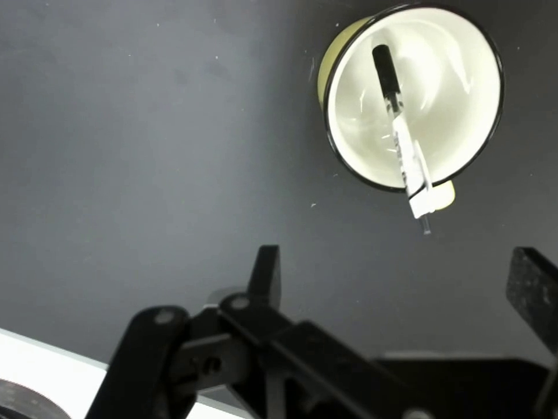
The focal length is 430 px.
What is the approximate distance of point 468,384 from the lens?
0.085 meters

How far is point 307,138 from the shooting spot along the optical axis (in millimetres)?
312

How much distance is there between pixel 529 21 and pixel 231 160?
0.755 feet

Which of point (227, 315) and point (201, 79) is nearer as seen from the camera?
point (227, 315)

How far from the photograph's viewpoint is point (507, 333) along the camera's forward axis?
0.396m

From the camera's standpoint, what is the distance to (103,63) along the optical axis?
0.290 metres

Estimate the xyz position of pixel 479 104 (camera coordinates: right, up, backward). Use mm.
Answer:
(109, 57, -224)

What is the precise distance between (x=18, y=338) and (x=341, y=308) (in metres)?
0.283

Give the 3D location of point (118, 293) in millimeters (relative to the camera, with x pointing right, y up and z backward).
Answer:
(-132, -70, -367)

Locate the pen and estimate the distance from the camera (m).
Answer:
(401, 137), 0.235 m

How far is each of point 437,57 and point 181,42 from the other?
165 millimetres

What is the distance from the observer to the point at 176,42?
0.935 ft

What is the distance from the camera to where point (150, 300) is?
0.370 meters

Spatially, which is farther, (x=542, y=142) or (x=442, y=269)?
(x=442, y=269)

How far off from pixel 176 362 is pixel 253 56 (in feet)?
0.773

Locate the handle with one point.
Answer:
(444, 196)

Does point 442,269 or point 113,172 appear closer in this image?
point 113,172

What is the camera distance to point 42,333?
38.3 cm

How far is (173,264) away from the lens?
1.167 feet
